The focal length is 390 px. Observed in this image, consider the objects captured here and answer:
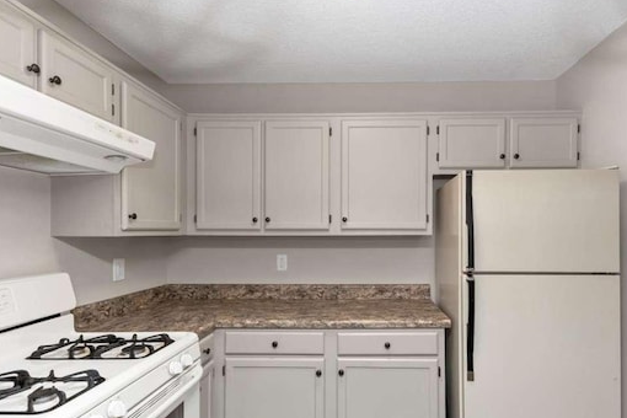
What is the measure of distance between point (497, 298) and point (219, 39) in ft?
6.55

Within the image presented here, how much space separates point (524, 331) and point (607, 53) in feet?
5.17

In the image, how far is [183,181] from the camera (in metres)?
2.49

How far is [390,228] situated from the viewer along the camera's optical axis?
2.36m

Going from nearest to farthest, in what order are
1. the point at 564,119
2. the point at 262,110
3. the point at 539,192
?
the point at 539,192, the point at 564,119, the point at 262,110

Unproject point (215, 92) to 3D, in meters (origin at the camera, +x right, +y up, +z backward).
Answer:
(-0.68, 0.82, -2.86)

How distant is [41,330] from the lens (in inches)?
63.4

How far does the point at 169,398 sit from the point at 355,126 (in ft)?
5.71

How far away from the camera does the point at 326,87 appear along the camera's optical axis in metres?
2.78

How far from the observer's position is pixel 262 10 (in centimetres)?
193

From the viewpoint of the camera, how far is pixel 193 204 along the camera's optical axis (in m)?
2.51

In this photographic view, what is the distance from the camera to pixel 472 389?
1802mm

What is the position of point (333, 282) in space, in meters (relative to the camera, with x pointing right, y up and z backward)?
(0.15, -0.51, -2.67)

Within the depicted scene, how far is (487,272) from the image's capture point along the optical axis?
5.96ft

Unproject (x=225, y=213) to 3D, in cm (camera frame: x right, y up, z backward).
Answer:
(-54, -3, -249)

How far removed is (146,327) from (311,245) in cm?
117

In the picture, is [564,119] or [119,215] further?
[564,119]

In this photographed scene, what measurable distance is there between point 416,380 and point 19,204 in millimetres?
1990

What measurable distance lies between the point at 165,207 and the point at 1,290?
87 centimetres

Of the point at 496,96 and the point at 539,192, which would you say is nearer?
the point at 539,192

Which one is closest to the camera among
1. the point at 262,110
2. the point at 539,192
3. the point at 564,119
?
the point at 539,192

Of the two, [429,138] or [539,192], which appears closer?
[539,192]

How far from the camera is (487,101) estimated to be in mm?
2665
